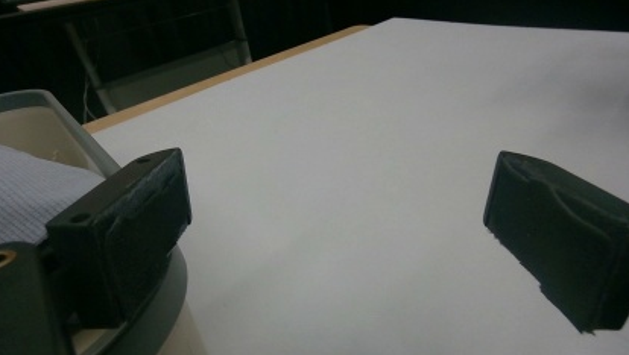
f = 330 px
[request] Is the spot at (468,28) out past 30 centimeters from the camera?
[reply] yes
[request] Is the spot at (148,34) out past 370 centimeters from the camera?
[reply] no
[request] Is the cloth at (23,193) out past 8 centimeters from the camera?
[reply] yes
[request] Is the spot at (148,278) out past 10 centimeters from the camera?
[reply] no
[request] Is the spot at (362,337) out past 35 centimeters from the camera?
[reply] no
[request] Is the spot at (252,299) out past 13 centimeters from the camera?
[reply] yes
